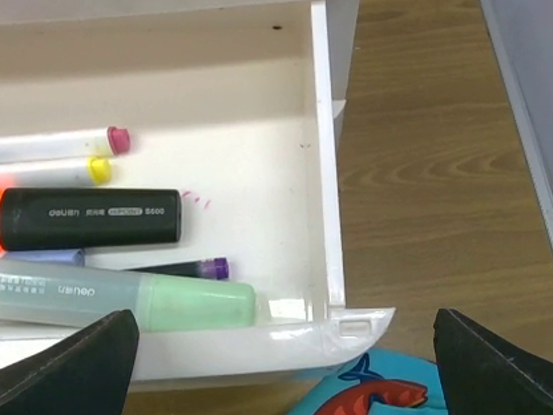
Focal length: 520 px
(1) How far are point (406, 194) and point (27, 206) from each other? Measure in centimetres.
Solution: ~28 cm
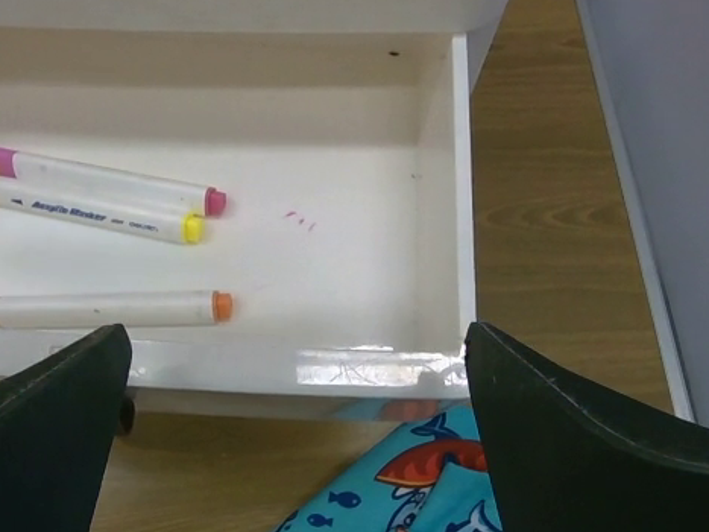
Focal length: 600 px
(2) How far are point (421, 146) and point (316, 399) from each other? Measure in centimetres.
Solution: ~14 cm
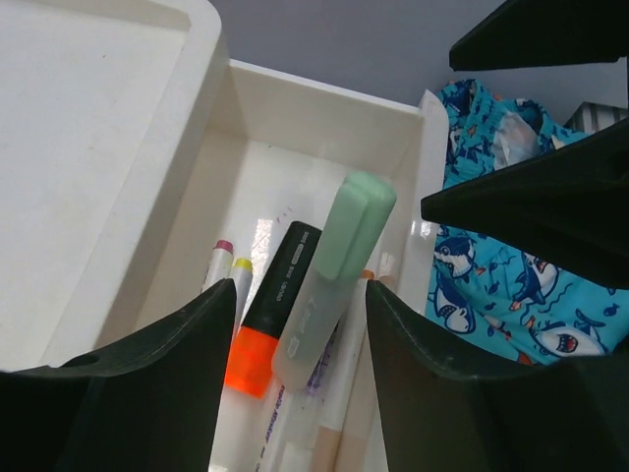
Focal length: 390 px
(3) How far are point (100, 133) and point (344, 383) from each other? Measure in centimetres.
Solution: ~18 cm
